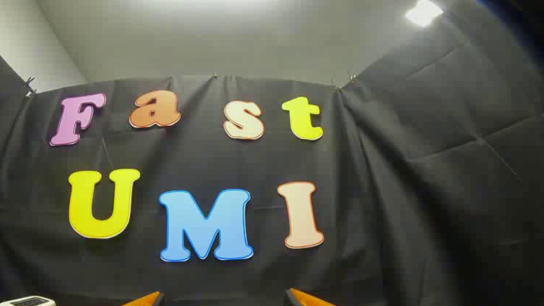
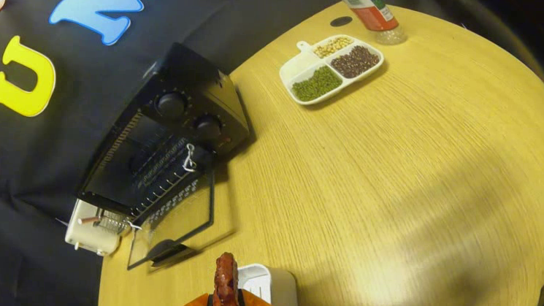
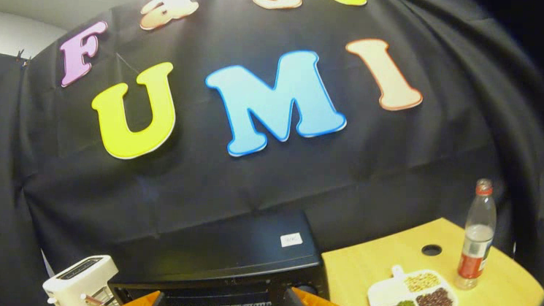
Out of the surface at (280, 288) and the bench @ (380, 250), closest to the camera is the surface at (280, 288).
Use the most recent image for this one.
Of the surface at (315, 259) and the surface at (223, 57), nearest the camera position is the surface at (315, 259).
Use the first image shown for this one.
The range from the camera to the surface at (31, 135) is 70.3 cm.
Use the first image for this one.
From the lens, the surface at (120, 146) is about 82.9 cm away.
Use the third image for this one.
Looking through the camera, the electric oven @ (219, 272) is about 23.9 cm away.
